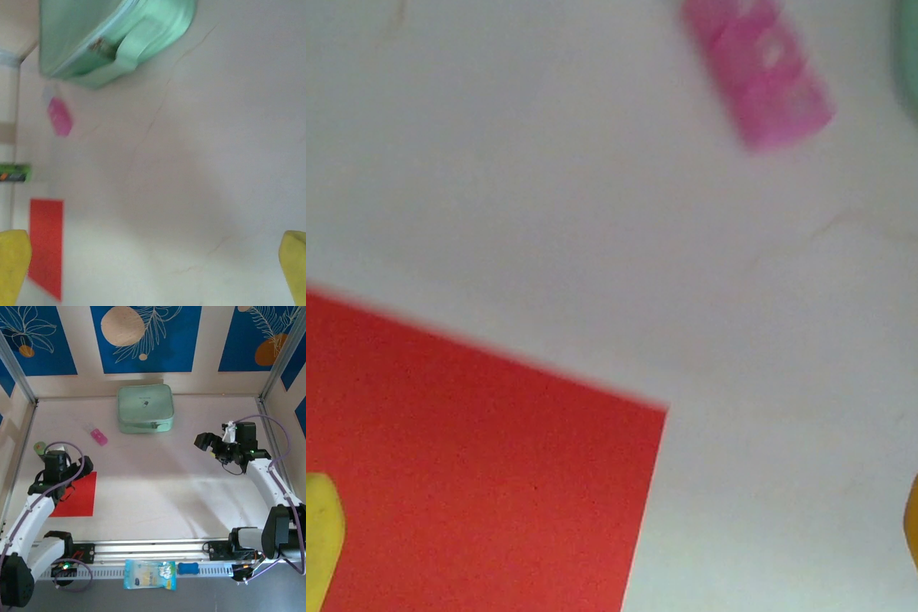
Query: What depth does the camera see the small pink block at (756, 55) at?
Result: Approx. 10.0 inches.
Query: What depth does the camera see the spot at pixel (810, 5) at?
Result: Approx. 12.1 inches.
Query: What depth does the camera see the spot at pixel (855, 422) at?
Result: Approx. 9.8 inches.
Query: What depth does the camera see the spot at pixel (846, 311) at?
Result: Approx. 10.3 inches.
